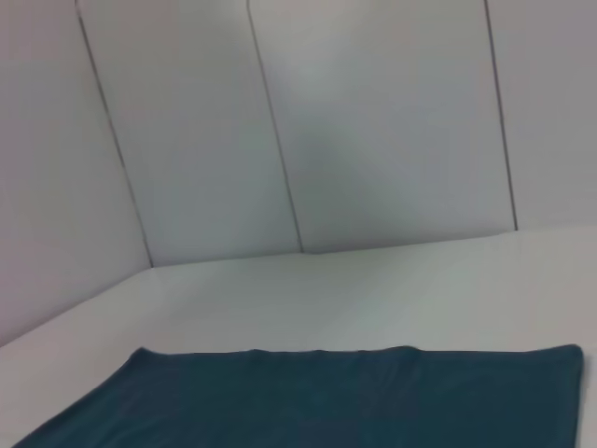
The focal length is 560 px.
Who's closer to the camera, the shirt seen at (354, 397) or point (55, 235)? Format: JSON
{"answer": "shirt seen at (354, 397)"}

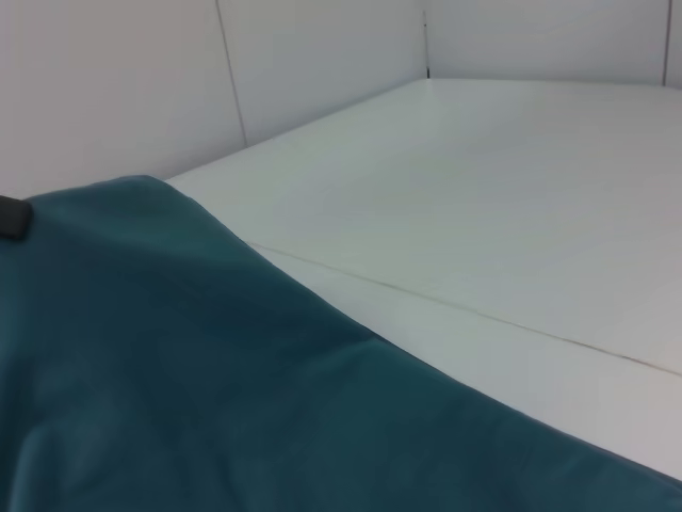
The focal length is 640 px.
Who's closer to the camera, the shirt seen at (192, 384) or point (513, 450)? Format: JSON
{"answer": "point (513, 450)"}

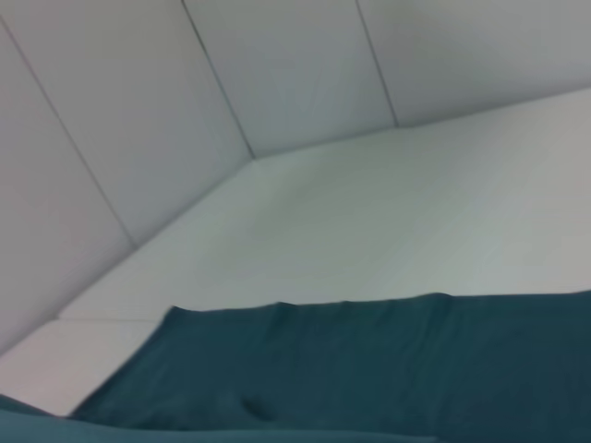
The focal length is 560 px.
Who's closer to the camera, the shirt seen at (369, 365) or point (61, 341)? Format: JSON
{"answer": "shirt seen at (369, 365)"}

